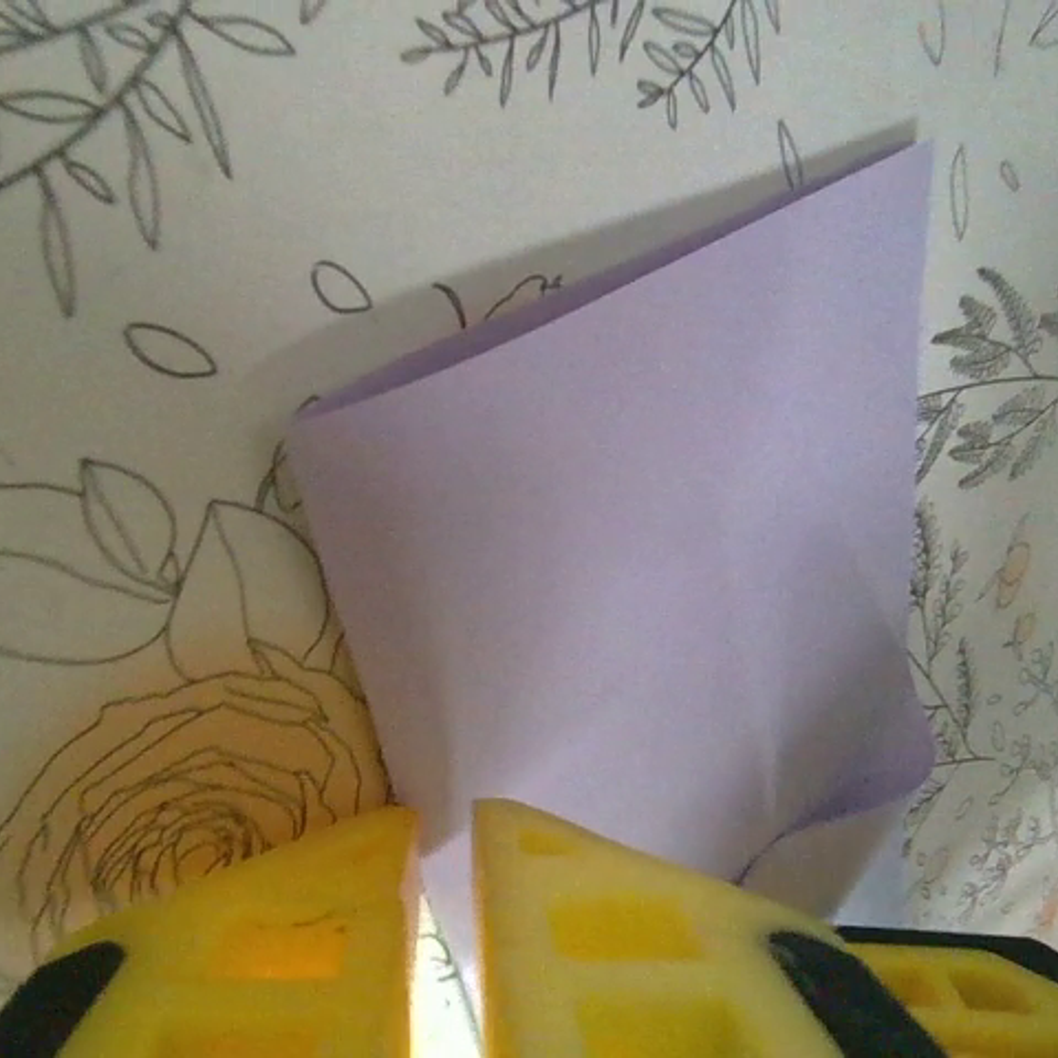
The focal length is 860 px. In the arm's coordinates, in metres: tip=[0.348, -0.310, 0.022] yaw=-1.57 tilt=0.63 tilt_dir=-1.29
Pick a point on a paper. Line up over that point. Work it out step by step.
Paper: at (644, 532)
Spot straight below the gripper: (427, 827)
Offset right in the image ≈ 0.031 m
Offset up in the image ≈ 0.029 m
Image right, in the arm's axes = (cos(yaw), sin(yaw)) = (cos(-1.57), sin(-1.57)) = (0.001, -1.000)
Image up, in the arm's axes = (-sin(yaw), cos(yaw)) = (1.000, 0.001)
Move = offset right × image right + offset up × image up = 0.031 × (0.001, -1.000) + 0.029 × (1.000, 0.001) = (0.029, -0.031) m
Goal = tip + move = (0.348, -0.310) + (0.029, -0.031) = (0.377, -0.341) m
Length of the move = √(0.029² + (-0.031)²) = 0.042 m
Lined up before the move (within 0.02 m)? 0.042 ≥ 0.02, so no
